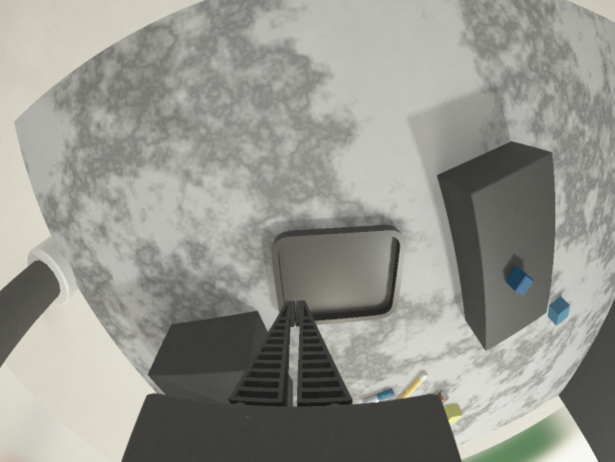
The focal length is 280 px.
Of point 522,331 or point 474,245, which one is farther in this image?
point 522,331

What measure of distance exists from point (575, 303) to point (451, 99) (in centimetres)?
47.8

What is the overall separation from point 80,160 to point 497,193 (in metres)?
0.393

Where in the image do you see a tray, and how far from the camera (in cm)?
(340,271), 27.4 cm

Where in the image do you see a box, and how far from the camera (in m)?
[209,357], 0.240 m

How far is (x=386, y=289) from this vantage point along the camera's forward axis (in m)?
0.286

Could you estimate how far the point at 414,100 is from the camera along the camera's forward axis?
21.0cm

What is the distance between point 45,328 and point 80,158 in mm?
2338

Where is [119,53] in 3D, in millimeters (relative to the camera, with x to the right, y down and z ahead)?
(-174, -164, 177)

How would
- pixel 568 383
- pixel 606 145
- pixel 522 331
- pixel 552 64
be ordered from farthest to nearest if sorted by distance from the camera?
pixel 568 383 → pixel 522 331 → pixel 606 145 → pixel 552 64

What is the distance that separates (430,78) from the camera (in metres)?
0.202

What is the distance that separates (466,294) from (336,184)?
20.0 centimetres

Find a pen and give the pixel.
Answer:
(414, 385)

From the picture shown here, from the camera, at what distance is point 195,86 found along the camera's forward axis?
199 millimetres

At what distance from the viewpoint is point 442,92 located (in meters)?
0.207

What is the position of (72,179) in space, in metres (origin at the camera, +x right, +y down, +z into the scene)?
(-0.257, -0.056, 0.223)

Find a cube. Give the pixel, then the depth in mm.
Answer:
[520, 281], 201 mm

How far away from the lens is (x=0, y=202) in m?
0.968

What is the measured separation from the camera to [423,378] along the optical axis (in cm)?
35.3

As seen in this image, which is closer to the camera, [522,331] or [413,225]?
[413,225]

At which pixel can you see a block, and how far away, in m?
(558, 310), 0.308 m

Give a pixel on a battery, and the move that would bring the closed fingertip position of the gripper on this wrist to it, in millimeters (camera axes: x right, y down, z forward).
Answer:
[380, 397], offset (119, 212, 201)

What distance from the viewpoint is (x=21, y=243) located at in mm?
1089
